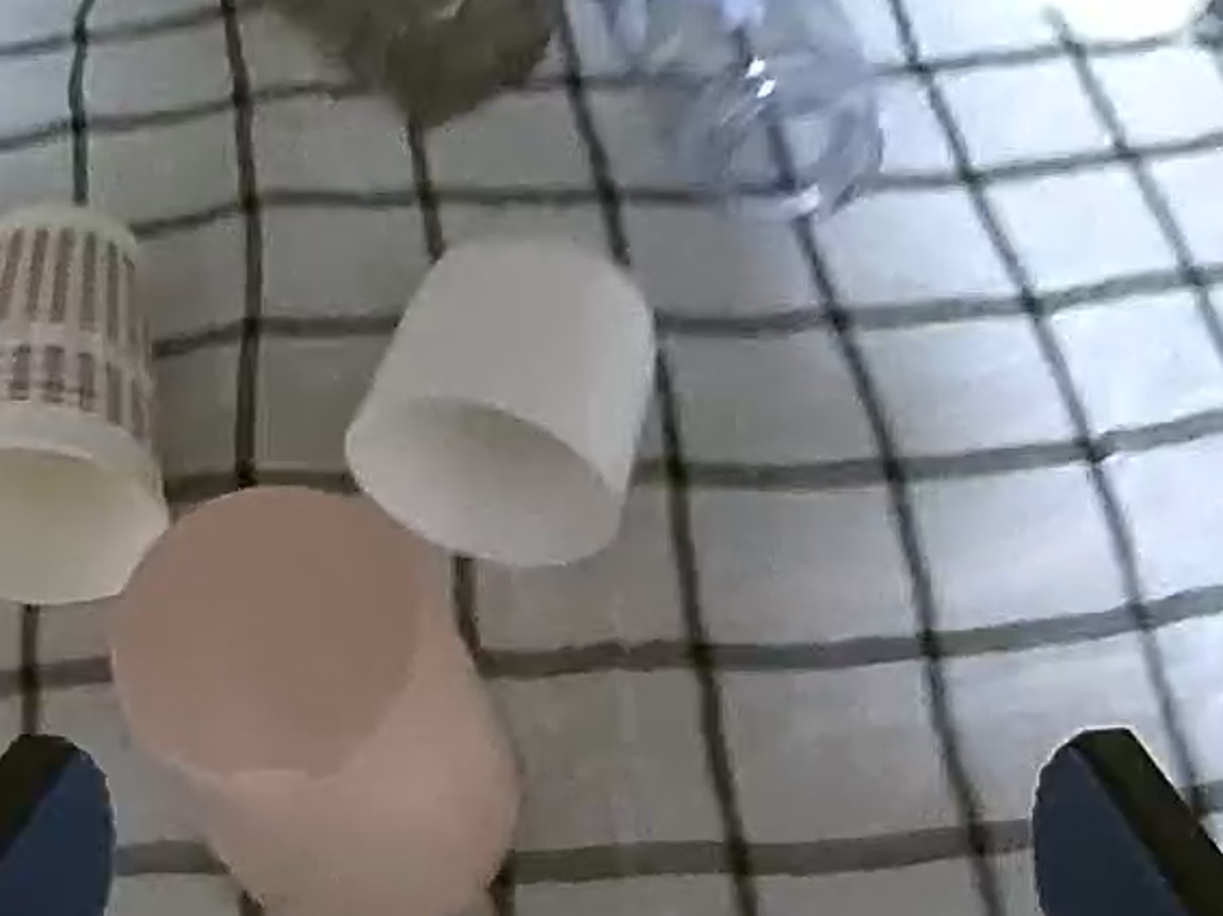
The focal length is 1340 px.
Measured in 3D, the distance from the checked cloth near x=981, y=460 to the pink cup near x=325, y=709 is 21.6cm.
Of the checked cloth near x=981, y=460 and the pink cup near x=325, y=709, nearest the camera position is the pink cup.
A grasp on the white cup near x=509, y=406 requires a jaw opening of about 6.5cm.
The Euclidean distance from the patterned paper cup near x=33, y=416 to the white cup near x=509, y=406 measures 11.5cm.
